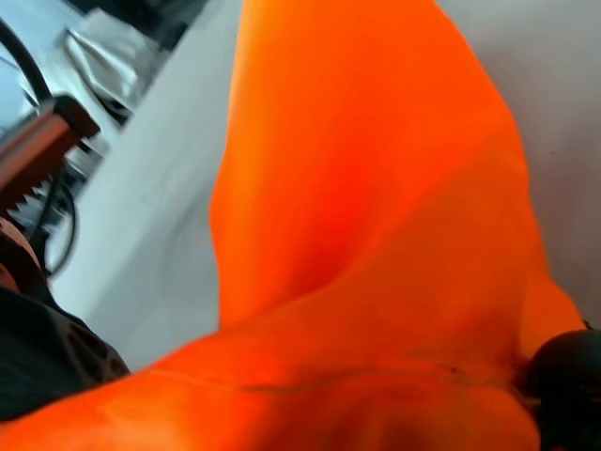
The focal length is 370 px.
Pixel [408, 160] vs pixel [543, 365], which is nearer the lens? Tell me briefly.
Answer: Pixel [543, 365] is closest.
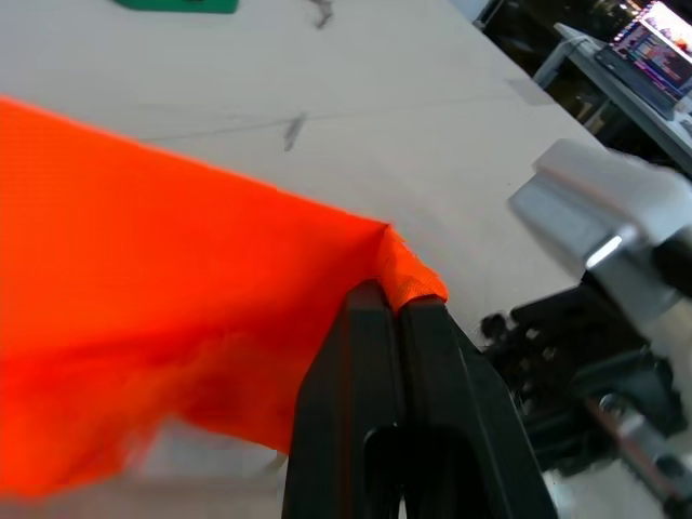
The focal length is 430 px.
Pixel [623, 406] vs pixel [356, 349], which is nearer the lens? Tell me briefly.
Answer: Pixel [356, 349] is closest.
